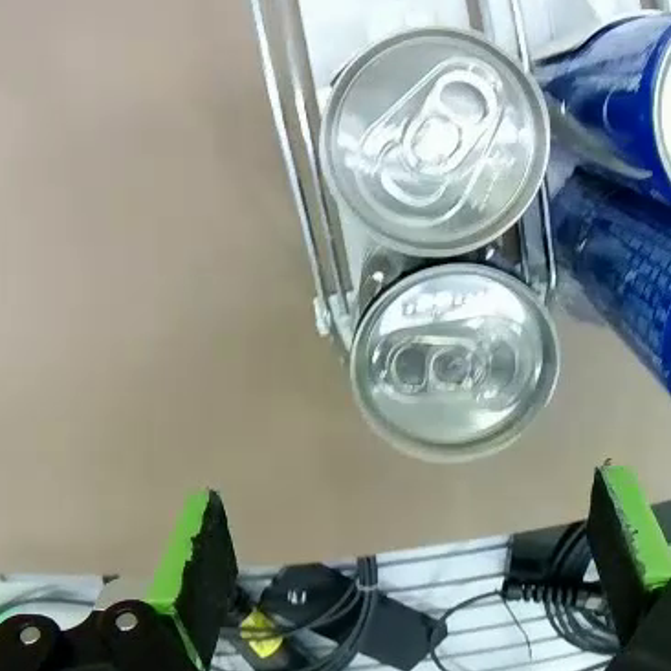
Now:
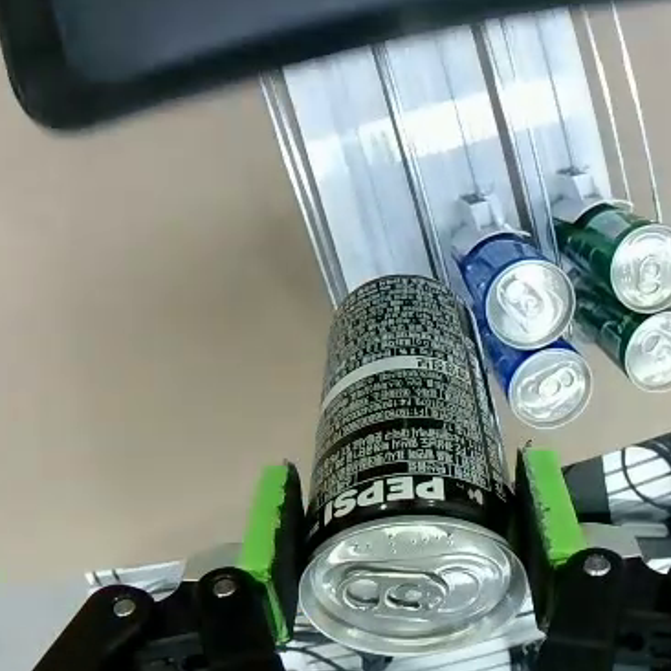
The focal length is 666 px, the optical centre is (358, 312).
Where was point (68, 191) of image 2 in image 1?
out of view
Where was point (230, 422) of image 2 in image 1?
[107, 369]
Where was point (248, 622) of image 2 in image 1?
on the gripper
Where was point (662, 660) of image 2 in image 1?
on the gripper
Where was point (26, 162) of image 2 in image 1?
out of view
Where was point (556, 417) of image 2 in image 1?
out of view
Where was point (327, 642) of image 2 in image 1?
out of view
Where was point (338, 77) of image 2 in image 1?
out of view
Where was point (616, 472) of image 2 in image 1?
out of view
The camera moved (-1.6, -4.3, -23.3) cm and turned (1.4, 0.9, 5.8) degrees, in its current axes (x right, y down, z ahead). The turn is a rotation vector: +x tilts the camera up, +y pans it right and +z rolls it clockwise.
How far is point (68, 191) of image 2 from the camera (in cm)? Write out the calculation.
In image 1: out of view, so can't triangulate
Depth ~ 47.7 cm
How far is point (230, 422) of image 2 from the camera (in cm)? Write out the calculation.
In image 1: (107, 369)
Lens distortion: too large to triangulate
Depth ~ 53.5 cm
